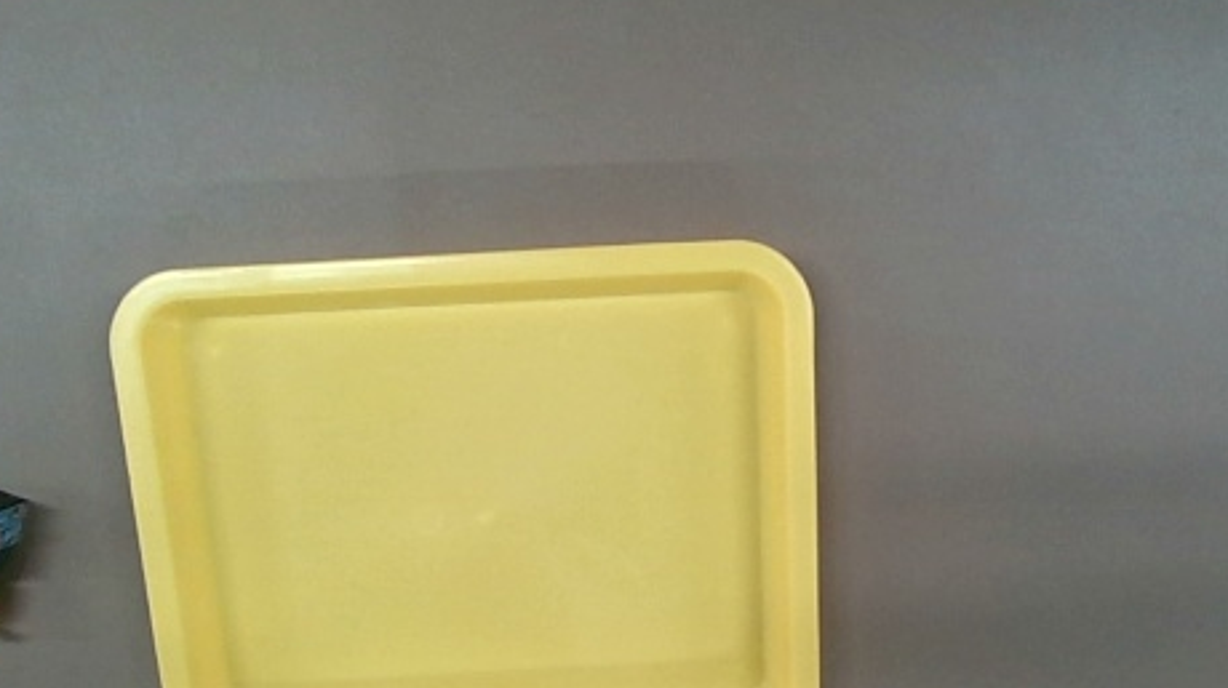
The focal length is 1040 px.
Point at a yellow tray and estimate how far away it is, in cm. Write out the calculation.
Pixel: (468, 510)
Opposite edges: (137, 535), (819, 496)
Span in pixels = √((819 - 137)² + (535 - 496)²) = 683 px
Physical span ≈ 33.6 cm
Distance = focal length × physical span / span in pixels = 1040 × 33.6 / 683 = 51.2 cm
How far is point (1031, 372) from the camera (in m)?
0.53
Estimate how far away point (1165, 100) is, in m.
0.51
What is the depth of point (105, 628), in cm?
54.2
